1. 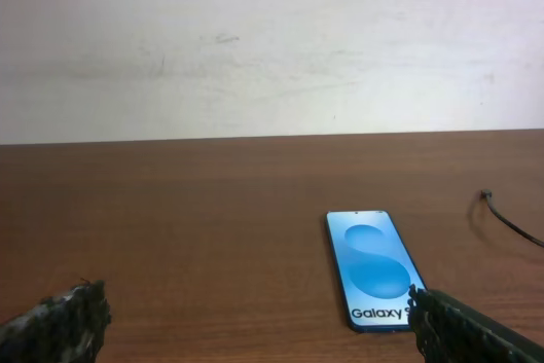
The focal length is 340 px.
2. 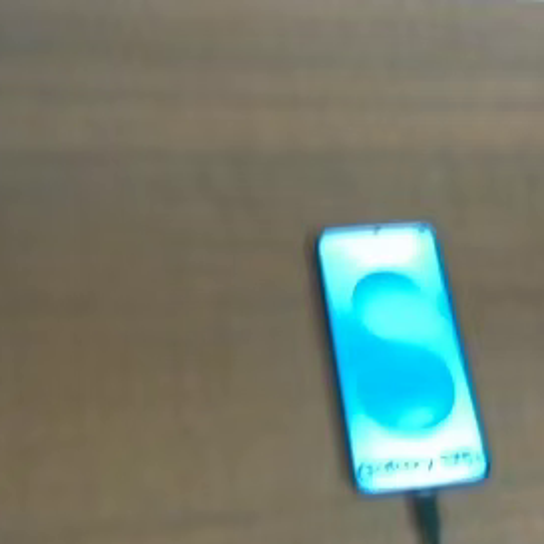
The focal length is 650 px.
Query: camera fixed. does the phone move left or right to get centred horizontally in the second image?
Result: Left.
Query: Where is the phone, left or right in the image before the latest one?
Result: Right.
